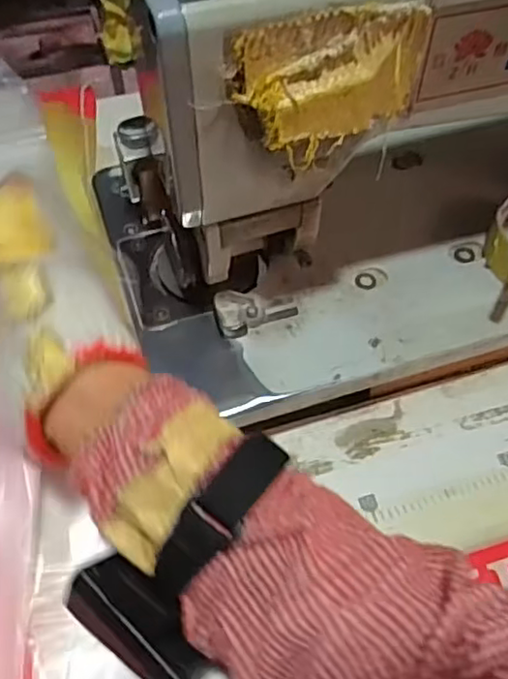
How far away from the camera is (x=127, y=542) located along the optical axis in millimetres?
280

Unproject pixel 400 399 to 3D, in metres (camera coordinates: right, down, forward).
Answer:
(0.101, 0.042, 0.446)

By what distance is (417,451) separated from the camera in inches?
16.56

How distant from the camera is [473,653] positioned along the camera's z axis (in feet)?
0.719

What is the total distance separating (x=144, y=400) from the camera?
0.286m

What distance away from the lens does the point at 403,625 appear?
23.5 cm

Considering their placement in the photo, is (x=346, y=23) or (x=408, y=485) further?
(x=408, y=485)

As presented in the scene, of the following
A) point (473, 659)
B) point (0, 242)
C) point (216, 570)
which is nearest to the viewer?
point (473, 659)

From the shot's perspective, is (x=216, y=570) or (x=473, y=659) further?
(x=216, y=570)

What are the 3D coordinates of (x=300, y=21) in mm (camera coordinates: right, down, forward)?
(19, -129, 275)

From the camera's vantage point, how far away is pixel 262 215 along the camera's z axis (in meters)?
0.367

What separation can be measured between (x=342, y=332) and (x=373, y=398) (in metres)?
0.062

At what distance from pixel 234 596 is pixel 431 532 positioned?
0.179 m

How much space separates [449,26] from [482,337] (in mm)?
187

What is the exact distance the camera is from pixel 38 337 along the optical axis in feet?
0.929

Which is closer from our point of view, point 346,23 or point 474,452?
point 346,23

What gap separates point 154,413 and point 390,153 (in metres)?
0.330

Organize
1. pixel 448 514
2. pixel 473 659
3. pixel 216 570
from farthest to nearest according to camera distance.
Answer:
pixel 448 514, pixel 216 570, pixel 473 659

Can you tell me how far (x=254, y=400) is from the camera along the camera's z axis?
0.391 meters

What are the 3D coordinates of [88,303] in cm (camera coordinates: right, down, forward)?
(-7.5, -1.6, 29.8)

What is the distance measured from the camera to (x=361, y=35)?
0.938 ft

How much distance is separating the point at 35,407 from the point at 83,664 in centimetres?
14.2

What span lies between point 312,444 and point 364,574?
18.0cm
